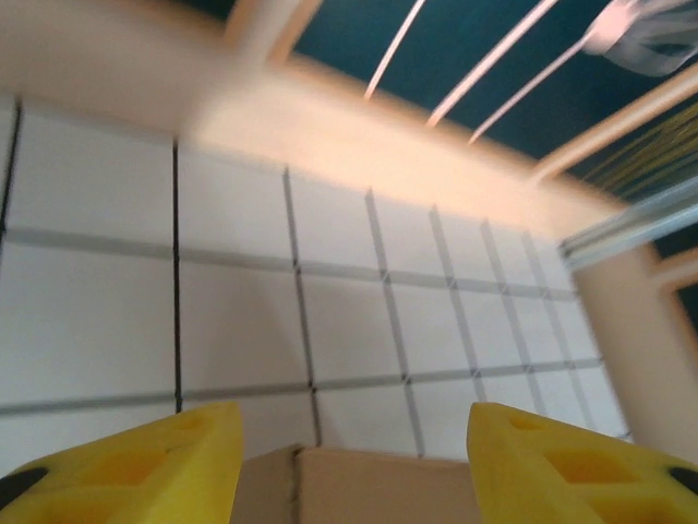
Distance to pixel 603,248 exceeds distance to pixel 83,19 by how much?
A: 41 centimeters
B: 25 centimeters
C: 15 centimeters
A
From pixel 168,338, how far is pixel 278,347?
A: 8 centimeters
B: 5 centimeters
A
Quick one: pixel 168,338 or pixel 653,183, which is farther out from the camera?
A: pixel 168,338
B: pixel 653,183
B
